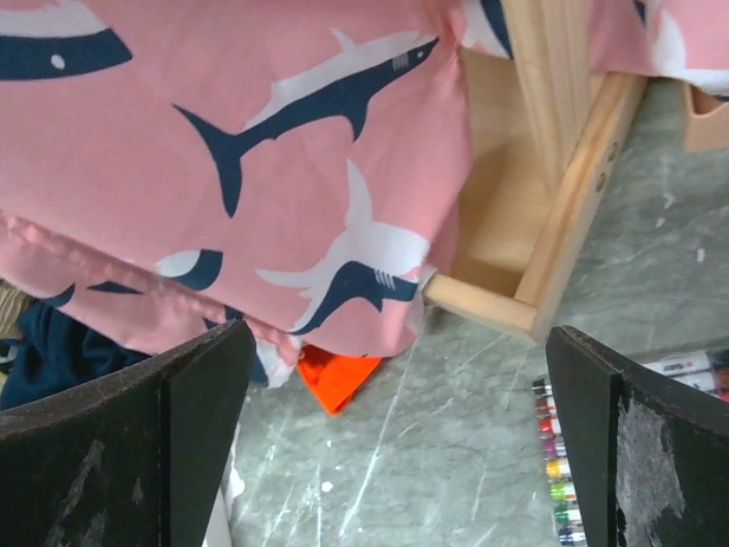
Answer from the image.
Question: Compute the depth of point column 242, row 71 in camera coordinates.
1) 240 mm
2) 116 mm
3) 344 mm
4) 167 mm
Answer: 1

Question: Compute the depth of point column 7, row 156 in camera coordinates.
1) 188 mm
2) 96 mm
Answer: 1

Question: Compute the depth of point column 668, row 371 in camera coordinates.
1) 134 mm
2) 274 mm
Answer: 2

